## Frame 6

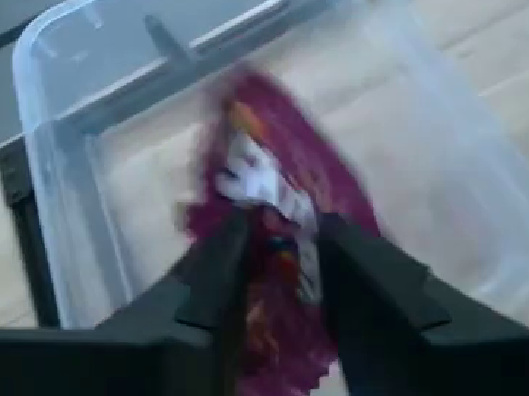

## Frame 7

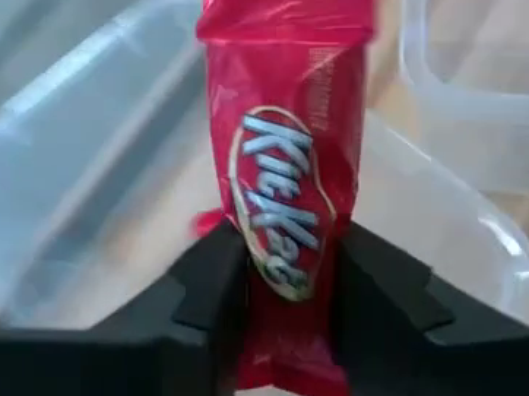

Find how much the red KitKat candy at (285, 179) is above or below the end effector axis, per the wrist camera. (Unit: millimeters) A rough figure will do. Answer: Up 23 mm.
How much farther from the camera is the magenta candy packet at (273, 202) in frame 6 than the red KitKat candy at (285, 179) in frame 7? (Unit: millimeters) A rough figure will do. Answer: 21 mm.
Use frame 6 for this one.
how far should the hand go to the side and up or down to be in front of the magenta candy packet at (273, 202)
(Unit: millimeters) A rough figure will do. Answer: Left 4 mm / up 10 mm.
